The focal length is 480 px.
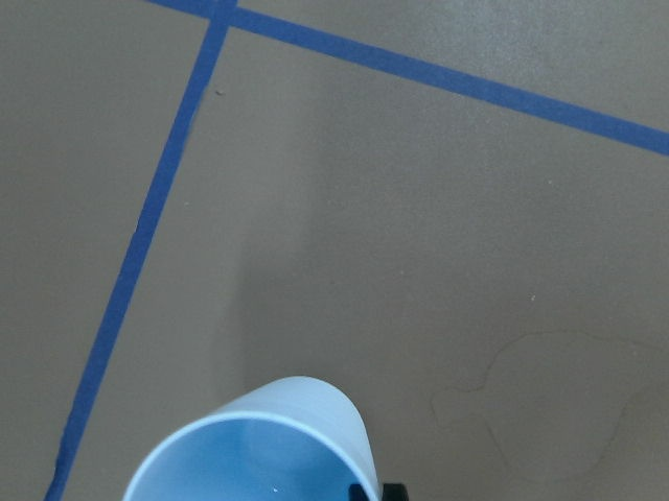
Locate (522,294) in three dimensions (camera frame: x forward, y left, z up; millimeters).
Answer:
(218, -85, -21)

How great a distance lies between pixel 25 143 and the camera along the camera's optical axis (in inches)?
9.39

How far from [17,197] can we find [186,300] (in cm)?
10.0

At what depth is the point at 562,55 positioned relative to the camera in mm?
222

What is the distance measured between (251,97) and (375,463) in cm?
18.1

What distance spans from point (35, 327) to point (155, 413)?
0.240 feet

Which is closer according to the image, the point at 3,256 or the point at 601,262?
the point at 601,262

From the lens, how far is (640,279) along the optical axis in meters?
0.215

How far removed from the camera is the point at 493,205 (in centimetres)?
22.1

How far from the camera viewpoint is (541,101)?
222 mm

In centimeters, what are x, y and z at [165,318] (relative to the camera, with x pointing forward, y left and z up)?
(23.0, 8.0, -3.3)

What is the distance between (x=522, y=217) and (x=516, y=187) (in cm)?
1.4

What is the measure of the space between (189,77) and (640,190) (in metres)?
0.217

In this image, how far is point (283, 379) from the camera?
0.220 meters

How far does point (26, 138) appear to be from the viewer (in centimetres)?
23.9

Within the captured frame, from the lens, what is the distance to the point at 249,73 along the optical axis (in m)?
0.232

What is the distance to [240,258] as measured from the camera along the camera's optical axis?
8.99 inches

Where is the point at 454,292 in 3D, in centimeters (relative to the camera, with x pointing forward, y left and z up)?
(22.1, -5.5, -2.0)

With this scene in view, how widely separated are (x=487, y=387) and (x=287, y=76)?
0.172 m
